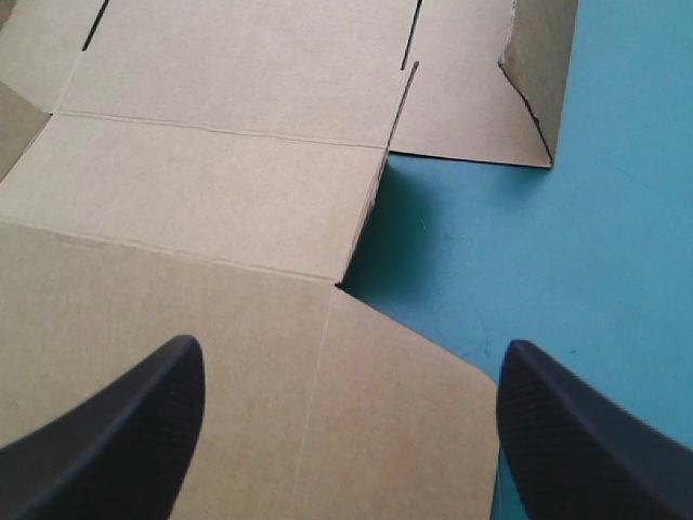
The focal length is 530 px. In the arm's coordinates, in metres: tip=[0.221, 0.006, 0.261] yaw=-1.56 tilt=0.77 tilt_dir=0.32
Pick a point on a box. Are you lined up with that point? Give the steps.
Box: pixel (218, 207)
Spot straight below the gripper: (440, 414)
Offset right in the image ≈ -0.142 m
Offset up in the image ≈ 0.131 m
Image right, in the arm's axes = (cos(yaw), sin(yaw)) = (cos(-1.56), sin(-1.56)) = (0.011, -1.000)
Image up, in the arm's axes = (-sin(yaw), cos(yaw)) = (1.000, 0.011)
Move = offset right × image right + offset up × image up = -0.142 × (0.011, -1.000) + 0.131 × (1.000, 0.011) = (0.129, 0.143) m
Target = tip + move = (0.221, 0.006) + (0.129, 0.143) = (0.350, 0.149) m
Length of the move = √(0.129² + 0.143²) = 0.193 m
Lined up (within 0.02 m)? 0.193 ≥ 0.02, so no
